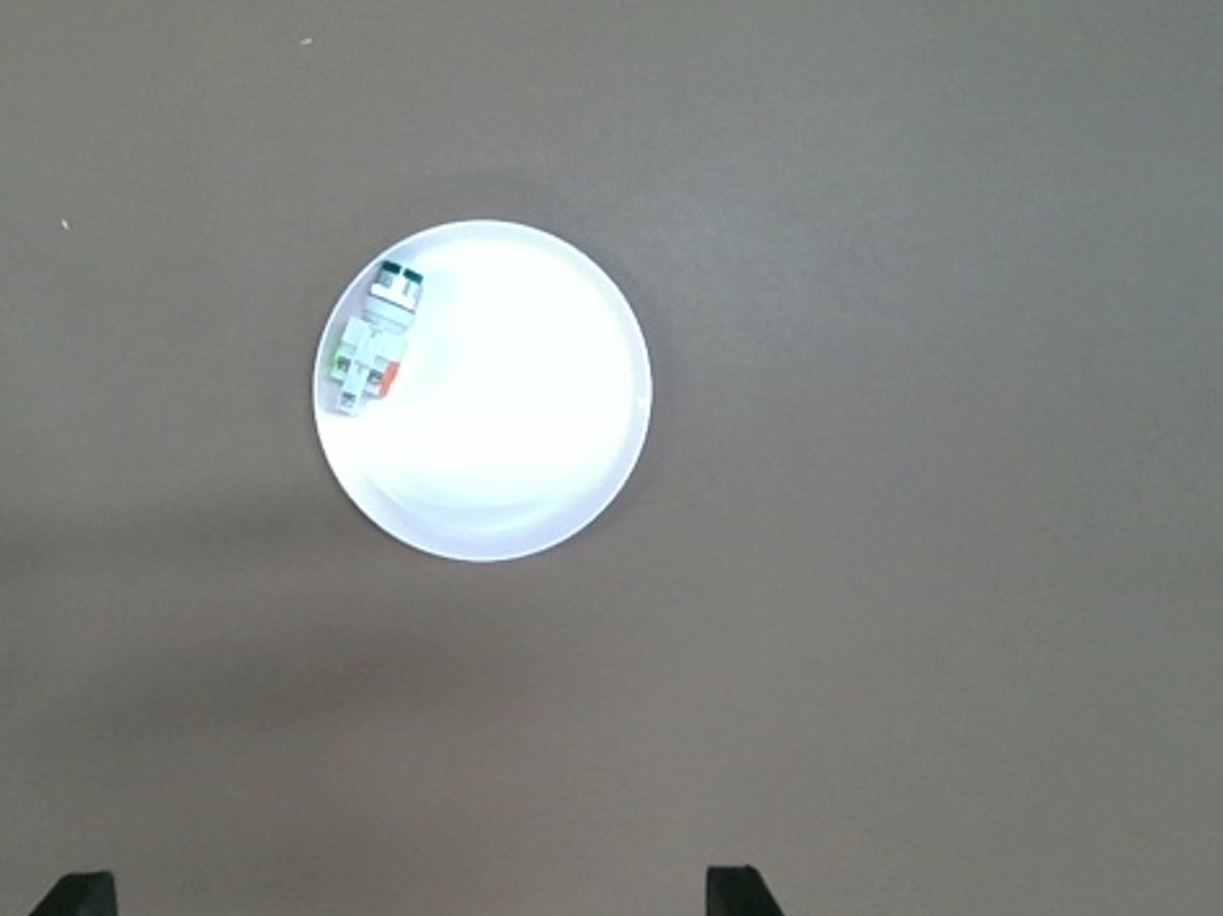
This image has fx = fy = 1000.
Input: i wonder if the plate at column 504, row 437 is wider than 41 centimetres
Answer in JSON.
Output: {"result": false}
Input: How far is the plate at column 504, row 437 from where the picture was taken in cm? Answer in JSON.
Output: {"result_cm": 56.4}
